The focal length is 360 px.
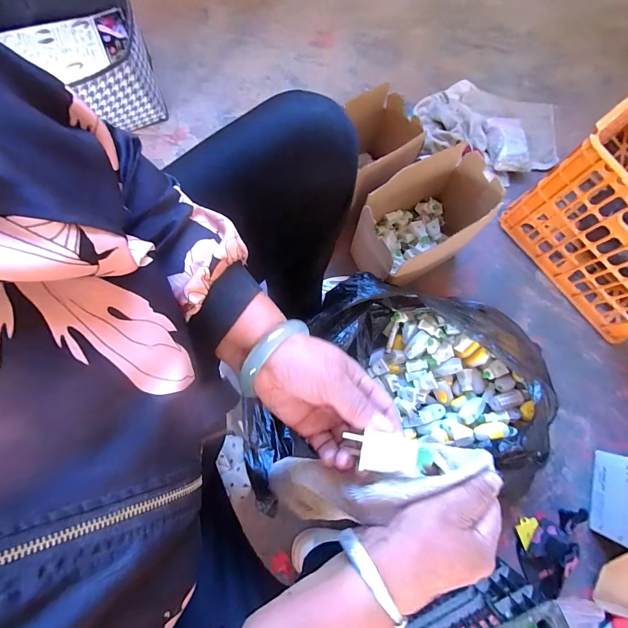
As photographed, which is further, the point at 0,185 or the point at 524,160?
the point at 524,160

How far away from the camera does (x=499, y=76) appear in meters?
0.924

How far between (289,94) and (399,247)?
0.462 meters

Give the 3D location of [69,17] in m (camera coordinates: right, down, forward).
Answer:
(-0.614, -0.745, 0.877)

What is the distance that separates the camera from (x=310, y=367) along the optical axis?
0.869 feet

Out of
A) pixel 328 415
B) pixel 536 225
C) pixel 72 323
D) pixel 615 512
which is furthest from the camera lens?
pixel 536 225

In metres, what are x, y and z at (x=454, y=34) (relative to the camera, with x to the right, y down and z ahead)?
(0.401, -0.795, 0.995)

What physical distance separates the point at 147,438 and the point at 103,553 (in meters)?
0.051

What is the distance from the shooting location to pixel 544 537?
2.244ft

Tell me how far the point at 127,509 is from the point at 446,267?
2.569ft

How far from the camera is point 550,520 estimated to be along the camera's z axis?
0.713m

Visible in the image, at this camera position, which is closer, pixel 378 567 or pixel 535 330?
pixel 378 567

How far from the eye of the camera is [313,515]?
39.2 centimetres

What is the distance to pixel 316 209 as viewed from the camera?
17.22 inches

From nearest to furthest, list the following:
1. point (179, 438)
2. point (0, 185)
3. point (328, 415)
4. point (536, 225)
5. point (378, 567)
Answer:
point (0, 185), point (179, 438), point (378, 567), point (328, 415), point (536, 225)

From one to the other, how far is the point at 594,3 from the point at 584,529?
4.398ft

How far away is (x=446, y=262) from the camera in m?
0.819

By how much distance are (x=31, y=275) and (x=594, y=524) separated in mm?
971

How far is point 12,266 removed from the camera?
0.136m

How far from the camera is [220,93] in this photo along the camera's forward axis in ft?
3.088

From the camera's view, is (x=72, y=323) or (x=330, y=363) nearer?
(x=72, y=323)

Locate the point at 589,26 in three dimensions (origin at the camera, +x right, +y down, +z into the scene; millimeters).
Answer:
(762, -796, 965)

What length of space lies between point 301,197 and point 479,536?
1.212 feet
